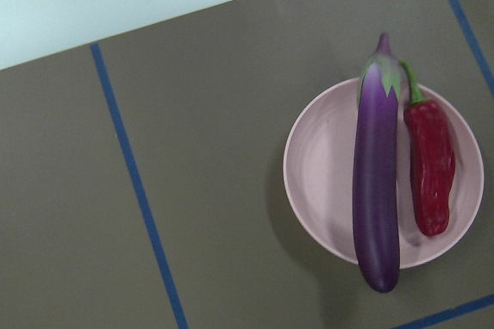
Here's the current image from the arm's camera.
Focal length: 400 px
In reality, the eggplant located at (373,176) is 1.5 inches wide.
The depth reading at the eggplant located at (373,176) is 14.6 inches.
